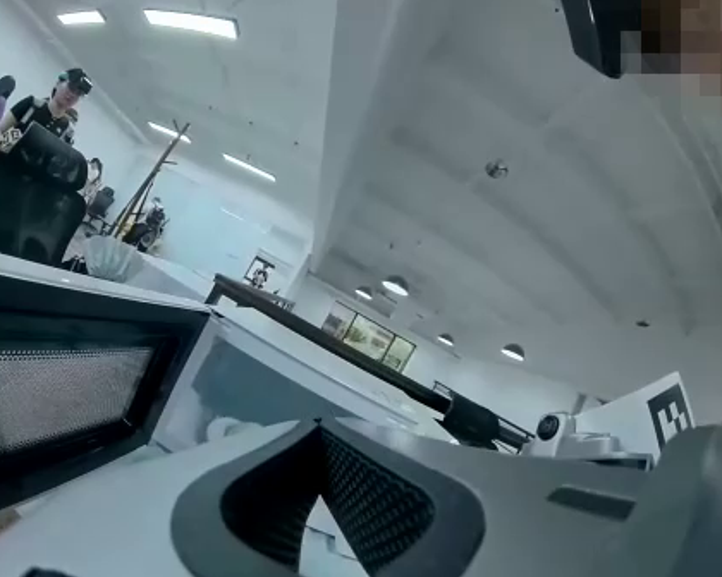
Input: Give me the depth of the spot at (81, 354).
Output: About 0.139 m from the camera.
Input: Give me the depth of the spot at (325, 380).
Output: About 0.346 m from the camera.
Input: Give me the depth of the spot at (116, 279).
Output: About 1.024 m from the camera.
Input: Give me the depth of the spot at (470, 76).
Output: About 2.080 m from the camera.
